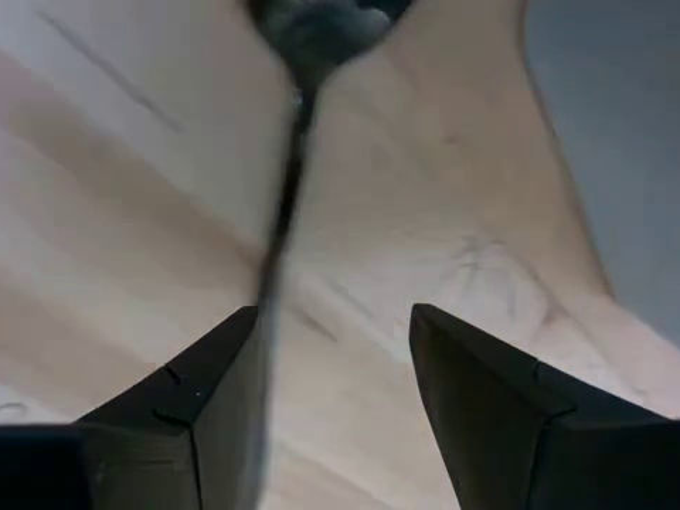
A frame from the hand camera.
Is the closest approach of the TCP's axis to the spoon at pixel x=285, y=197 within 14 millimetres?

Nope.

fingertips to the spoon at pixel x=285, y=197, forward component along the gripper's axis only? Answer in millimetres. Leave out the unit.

20

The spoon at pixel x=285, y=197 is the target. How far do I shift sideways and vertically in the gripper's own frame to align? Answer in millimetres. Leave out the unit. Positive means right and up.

(-14, 27)

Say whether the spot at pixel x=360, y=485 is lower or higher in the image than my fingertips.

Lower.

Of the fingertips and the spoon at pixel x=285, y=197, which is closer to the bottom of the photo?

The fingertips.

